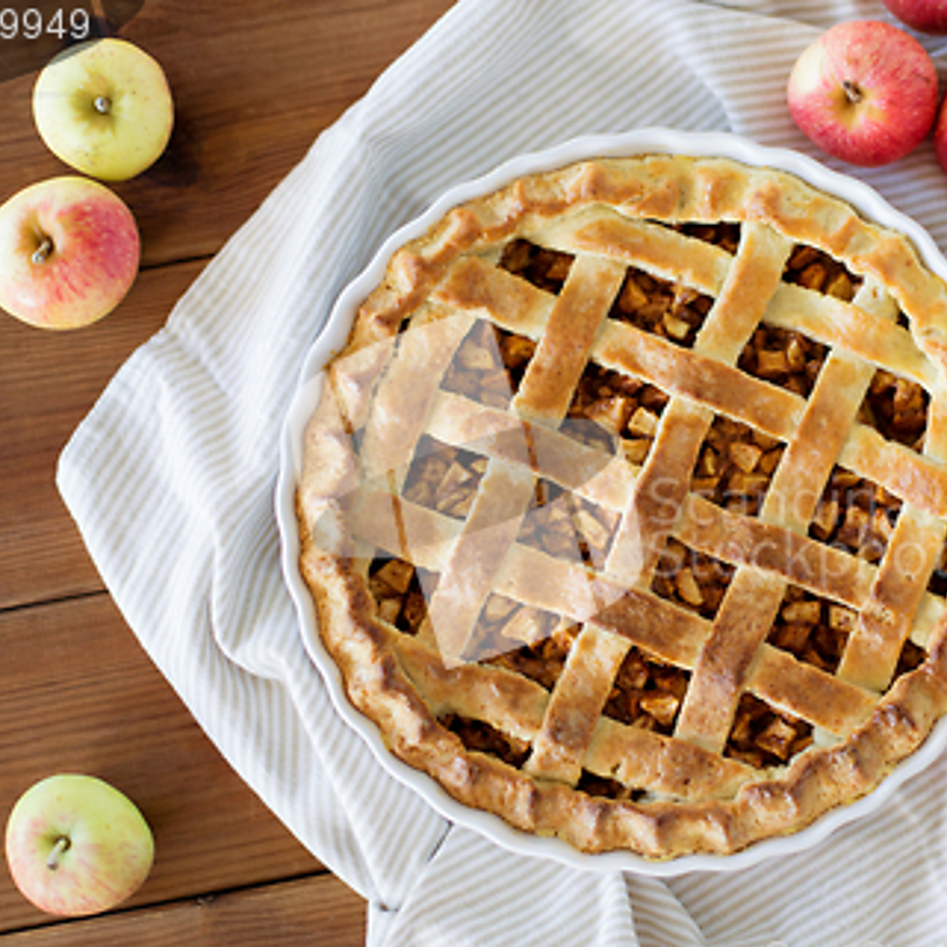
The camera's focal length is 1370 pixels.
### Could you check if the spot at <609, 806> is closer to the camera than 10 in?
No.

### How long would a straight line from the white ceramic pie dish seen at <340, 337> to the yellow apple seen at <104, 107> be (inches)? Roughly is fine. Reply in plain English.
The direct distance between the white ceramic pie dish seen at <340, 337> and the yellow apple seen at <104, 107> works out to 6 in.

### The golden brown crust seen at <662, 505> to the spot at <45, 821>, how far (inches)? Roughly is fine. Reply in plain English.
The vector from the golden brown crust seen at <662, 505> to the spot at <45, 821> has a length of 12 in.

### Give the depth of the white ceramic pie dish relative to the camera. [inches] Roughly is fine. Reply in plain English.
Looking through the camera, the white ceramic pie dish is about 22 in away.

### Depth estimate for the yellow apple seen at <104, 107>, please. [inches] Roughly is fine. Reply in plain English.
The distance from the camera to the yellow apple seen at <104, 107> is 23 in.

